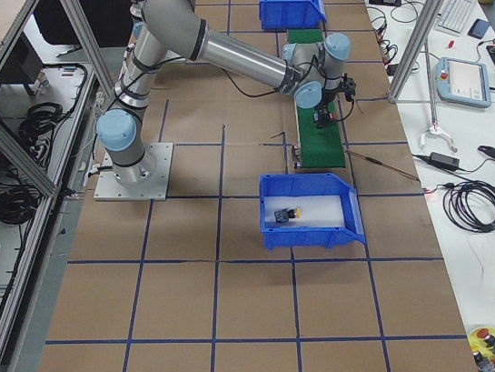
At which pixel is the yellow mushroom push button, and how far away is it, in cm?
(282, 216), 108.1 cm
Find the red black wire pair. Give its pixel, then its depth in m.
(371, 160), 1.251 m
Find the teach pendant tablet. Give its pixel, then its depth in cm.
(457, 81), 152.3 cm
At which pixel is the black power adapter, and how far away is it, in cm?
(437, 159), 132.5 cm
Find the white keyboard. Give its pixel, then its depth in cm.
(457, 18), 177.2 cm
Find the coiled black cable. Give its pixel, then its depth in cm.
(476, 206), 123.8 cm
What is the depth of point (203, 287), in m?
1.02
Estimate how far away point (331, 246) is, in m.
1.08
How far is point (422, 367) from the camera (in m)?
0.91
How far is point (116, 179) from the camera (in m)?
1.19
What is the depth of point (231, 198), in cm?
117.8
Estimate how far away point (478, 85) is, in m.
1.52
